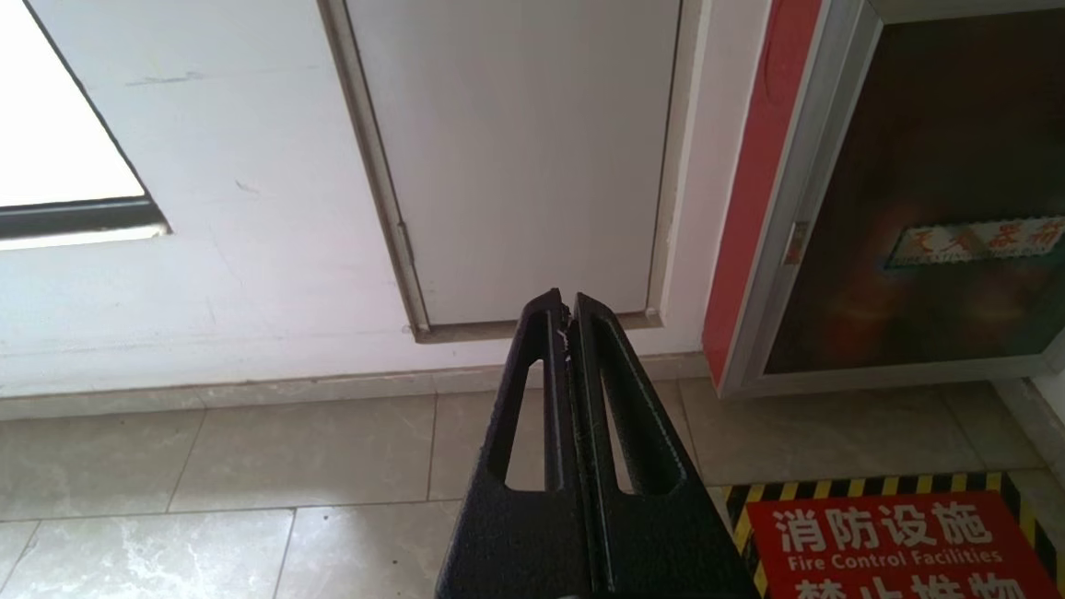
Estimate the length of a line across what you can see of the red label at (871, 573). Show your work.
Actual size ≈ 51.5 cm
Edge pixels: (766, 573), (1046, 573)
Apparent size = 1046 - 766 = 280 px
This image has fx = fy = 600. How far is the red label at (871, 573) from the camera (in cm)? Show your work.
Distance = focal length * actual size / apparent size = 600 * 51.5 / 280 = 110.4 cm
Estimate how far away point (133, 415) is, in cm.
156.2
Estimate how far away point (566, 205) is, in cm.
117.7
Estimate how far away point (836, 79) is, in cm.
78.2
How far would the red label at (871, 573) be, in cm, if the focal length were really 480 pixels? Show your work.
Distance = focal length * actual size / apparent size = 480 * 51.5 / 280 = 88.3 cm
